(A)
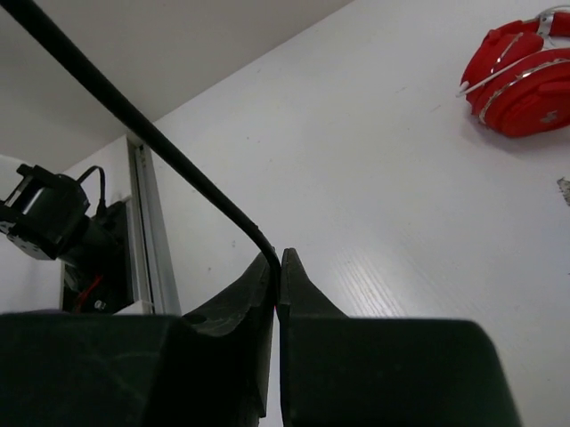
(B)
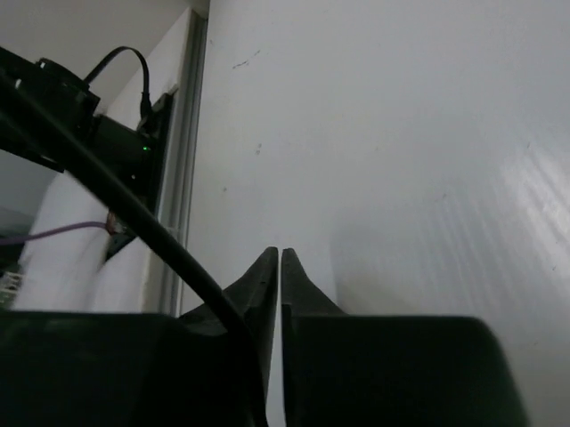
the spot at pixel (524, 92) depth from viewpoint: 5.2 inches
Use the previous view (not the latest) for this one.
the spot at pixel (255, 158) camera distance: 19.5 inches
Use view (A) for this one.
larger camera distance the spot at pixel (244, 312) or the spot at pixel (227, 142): the spot at pixel (227, 142)
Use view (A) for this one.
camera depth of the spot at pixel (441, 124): 16.0 inches
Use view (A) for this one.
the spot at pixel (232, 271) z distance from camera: 15.4 inches
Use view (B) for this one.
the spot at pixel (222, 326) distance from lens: 2.7 inches
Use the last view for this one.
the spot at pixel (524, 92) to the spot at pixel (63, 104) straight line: 13.2 inches
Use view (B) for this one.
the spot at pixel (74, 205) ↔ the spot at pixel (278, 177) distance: 20.1 inches
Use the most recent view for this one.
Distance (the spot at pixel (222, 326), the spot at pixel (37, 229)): 34.3 inches
